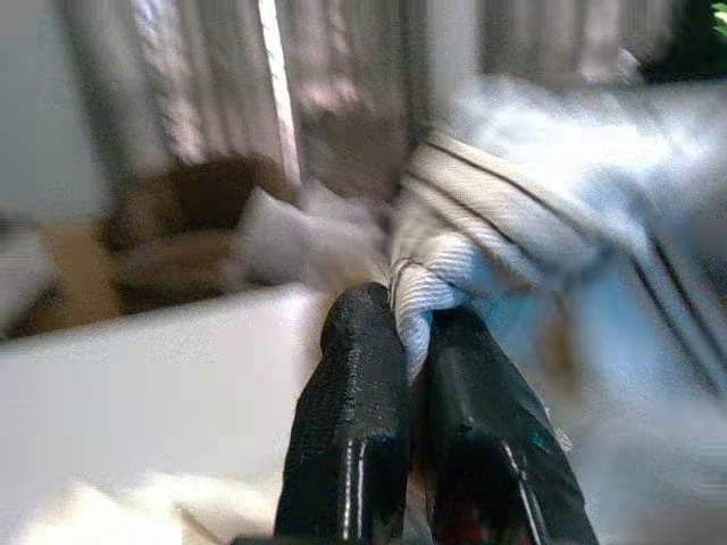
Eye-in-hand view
The straight-line distance between the pale blue-and-white striped shirt seen at <534, 226> and the spot at pixel <508, 252> is 0.6 cm.
The camera sees the pale blue-and-white striped shirt seen at <534, 226> at a depth of 7.7 cm.
The depth of the spot at pixel <35, 512> is 31.3 cm.
From the look of it, the spot at pixel <122, 525> is 27.8 cm from the camera.
